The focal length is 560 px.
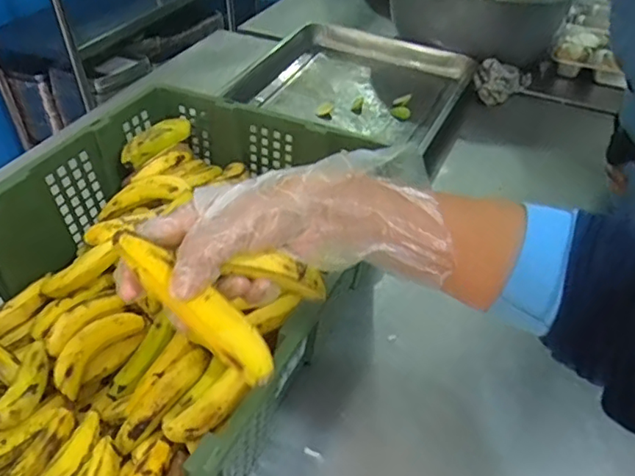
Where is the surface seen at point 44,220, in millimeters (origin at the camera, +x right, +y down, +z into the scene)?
(-326, -21, 667)

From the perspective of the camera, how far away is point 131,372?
0.563 m

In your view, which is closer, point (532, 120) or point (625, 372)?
point (625, 372)

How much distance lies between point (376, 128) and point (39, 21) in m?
1.695

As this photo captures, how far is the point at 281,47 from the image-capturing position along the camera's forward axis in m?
1.261

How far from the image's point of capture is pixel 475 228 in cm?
36.6

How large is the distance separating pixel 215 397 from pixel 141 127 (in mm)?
467

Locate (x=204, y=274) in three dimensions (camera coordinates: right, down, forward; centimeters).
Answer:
(-7.0, 2.3, 34.7)

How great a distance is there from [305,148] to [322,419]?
1.111ft

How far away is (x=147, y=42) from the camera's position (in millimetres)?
2647

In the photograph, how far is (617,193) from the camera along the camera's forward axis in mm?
834

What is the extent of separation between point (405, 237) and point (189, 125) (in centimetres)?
52.7

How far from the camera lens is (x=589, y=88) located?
1.227 m

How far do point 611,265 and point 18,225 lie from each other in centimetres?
59.6

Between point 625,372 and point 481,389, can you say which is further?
point 481,389

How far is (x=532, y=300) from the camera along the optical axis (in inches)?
14.22

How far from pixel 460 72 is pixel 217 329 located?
3.223 ft

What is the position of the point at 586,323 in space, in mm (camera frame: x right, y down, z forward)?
(165, 53, 343)

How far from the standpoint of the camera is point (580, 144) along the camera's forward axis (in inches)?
43.09

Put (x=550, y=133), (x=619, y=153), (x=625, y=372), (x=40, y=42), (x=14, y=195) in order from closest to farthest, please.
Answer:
(x=625, y=372) → (x=14, y=195) → (x=619, y=153) → (x=550, y=133) → (x=40, y=42)

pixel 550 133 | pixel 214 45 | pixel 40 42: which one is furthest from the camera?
pixel 40 42

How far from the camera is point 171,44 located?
2.684 meters

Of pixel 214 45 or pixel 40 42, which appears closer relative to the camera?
pixel 214 45
